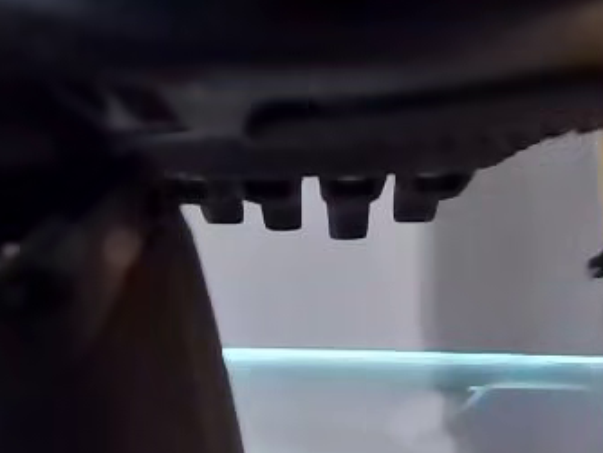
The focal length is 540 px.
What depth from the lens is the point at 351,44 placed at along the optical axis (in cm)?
5.3

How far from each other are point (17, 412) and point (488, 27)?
5.7cm

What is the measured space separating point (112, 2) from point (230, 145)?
0.017 m

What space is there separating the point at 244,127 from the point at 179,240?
1.6cm

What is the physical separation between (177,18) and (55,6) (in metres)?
0.011

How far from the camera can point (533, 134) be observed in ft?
0.215

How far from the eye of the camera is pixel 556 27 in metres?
0.056

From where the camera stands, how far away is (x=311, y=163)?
2.47 inches

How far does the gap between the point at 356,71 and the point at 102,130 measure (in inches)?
1.01

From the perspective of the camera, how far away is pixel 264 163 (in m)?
0.061

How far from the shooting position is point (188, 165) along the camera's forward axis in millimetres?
60

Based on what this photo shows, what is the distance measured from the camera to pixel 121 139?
0.181 feet

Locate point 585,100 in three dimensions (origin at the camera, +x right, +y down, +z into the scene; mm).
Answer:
(31, -14, 63)

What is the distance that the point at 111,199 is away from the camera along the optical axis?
5.3cm

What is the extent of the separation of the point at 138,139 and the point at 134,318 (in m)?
0.019

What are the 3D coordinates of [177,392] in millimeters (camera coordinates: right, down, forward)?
(-14, 19, 62)

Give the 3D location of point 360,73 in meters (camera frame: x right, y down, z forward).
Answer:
(0.006, -0.015, 0.054)

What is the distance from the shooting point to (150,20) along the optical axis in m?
0.051
